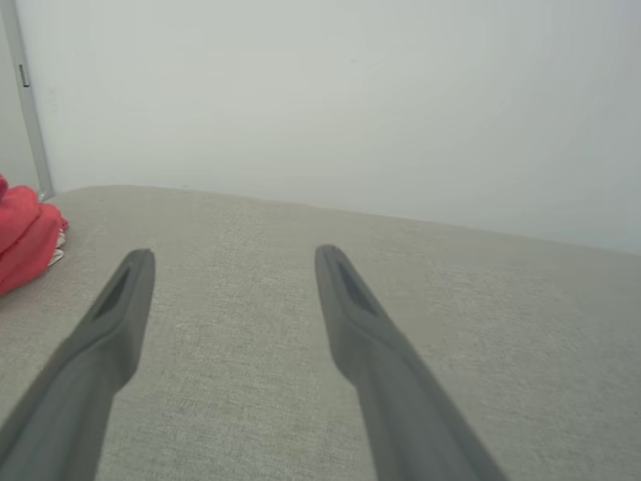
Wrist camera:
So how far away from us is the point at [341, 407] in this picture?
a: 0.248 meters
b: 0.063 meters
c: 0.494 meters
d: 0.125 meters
a
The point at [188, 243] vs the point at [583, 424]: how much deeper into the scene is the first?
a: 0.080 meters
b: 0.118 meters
b
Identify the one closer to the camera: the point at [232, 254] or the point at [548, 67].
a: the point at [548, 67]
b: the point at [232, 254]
b
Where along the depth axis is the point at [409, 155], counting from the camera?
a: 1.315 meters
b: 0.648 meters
b
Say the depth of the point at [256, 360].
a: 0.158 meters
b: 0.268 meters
b
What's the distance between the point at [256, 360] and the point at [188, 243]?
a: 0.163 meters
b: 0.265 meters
a
